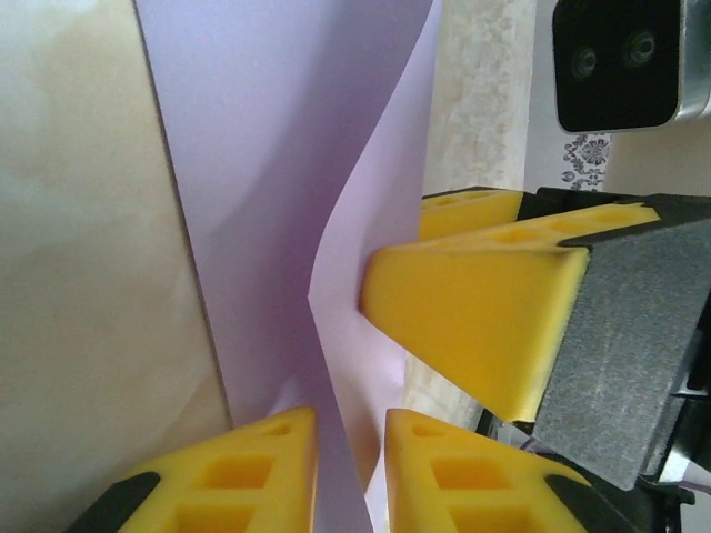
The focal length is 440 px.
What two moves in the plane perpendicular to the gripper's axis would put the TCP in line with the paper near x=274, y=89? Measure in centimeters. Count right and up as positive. -1.7, 6.6
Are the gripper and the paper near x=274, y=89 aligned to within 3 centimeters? No
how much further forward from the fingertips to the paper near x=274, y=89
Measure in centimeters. 3.1
